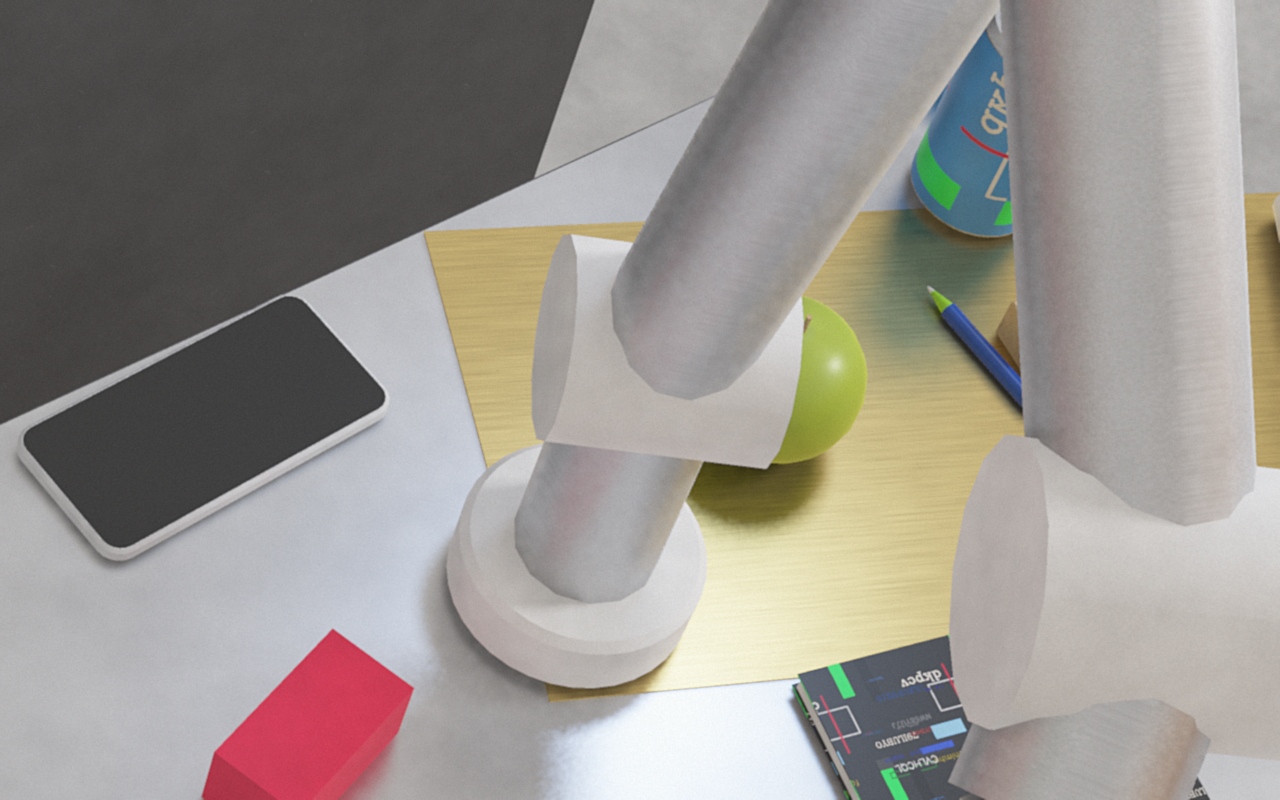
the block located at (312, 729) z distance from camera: 4.5ft
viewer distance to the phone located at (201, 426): 4.8ft
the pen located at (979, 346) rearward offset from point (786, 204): 1.5ft
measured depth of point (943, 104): 5.4ft
